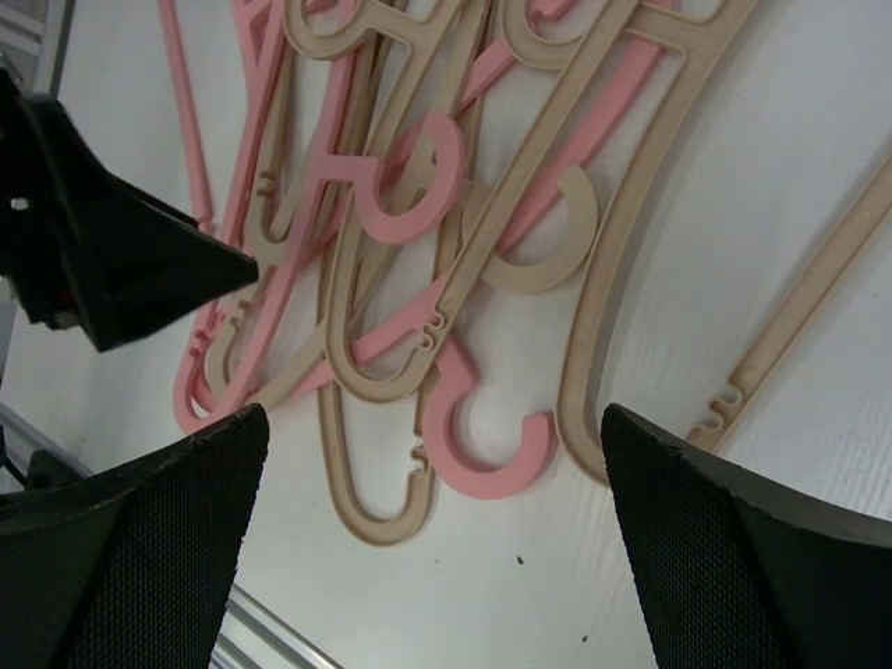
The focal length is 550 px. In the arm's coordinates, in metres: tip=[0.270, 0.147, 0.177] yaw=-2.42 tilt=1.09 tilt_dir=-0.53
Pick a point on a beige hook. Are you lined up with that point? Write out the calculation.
Beige hook: at (856, 229)
Spot straight below the gripper: (590, 412)
Gap right in the image ~ 0.118 m
Gap up in the image ~ 0.079 m
Image right, in the arm's axes = (cos(yaw), sin(yaw)) = (cos(-2.42), sin(-2.42)) = (-0.751, -0.661)
Image up, in the arm's axes = (-sin(yaw), cos(yaw)) = (0.661, -0.751)
Move = gap right * image right + gap up * image up = 0.118 * (-0.751, -0.661) + 0.079 * (0.661, -0.751) = (-0.036, -0.137) m
Target = tip + move = (0.270, 0.147) + (-0.036, -0.137) = (0.234, 0.010) m
Length of the move = sqrt((-0.036)**2 + (-0.137)**2) = 0.142 m
Lined up (within 0.02 m)? 0.142 >= 0.02, so no
